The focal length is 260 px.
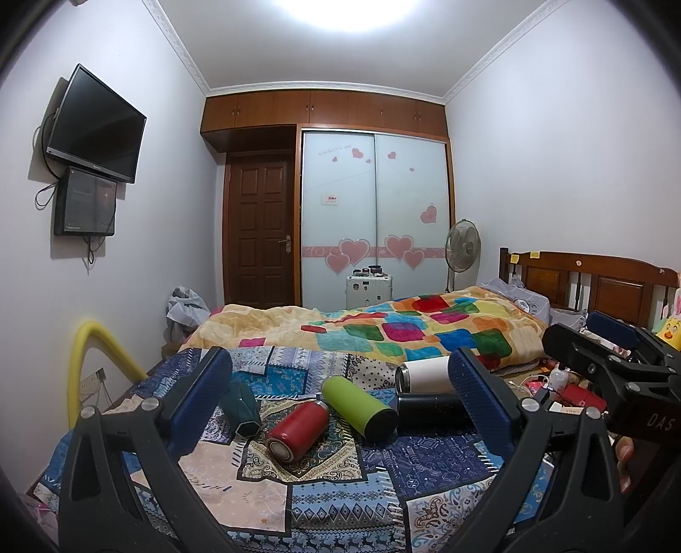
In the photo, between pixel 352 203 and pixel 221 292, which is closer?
pixel 352 203

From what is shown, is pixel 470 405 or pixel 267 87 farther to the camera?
pixel 267 87

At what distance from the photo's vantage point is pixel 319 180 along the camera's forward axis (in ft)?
7.535

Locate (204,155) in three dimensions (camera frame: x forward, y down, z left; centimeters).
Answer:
(226.7, -124.7, 143.3)

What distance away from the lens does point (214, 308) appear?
2717mm

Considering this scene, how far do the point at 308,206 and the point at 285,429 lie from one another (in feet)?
7.112

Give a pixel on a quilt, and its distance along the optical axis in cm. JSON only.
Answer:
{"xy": [426, 328], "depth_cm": 103.4}

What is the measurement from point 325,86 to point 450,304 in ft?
7.616

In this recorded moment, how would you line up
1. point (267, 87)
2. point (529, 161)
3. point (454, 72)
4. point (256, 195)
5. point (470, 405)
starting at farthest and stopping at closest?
point (256, 195) → point (267, 87) → point (454, 72) → point (529, 161) → point (470, 405)

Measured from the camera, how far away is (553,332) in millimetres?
105

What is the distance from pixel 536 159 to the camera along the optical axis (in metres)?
1.208

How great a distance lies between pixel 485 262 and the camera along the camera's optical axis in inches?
76.97

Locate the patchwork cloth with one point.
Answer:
[353,506]

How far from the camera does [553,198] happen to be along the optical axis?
1.128 meters

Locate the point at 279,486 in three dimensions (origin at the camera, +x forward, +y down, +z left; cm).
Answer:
(25.1, 27.8, 8.1)

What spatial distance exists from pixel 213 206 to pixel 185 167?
2.650ft

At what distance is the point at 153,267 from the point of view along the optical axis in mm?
1478

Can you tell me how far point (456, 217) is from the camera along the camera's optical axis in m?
2.396

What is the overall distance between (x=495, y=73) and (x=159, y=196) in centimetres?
275.8
